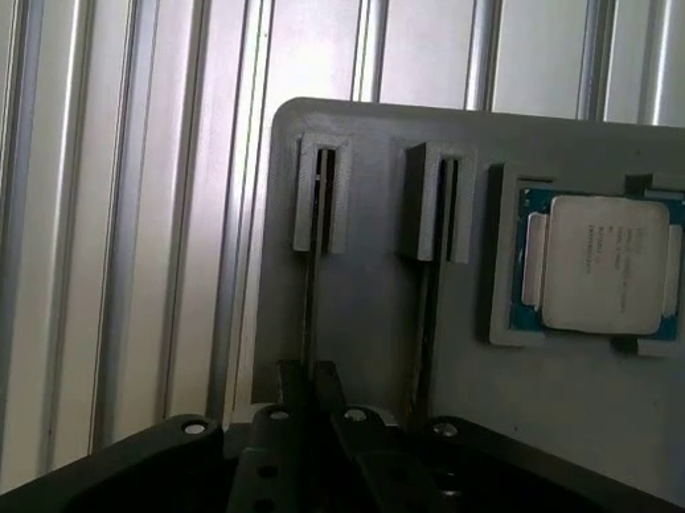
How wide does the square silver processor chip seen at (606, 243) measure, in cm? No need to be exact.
4 cm
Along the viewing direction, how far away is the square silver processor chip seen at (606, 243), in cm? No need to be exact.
16 cm
